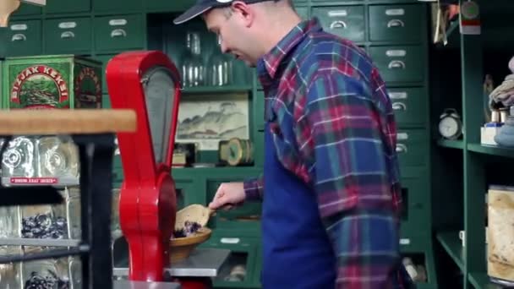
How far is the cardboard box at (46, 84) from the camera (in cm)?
212.7
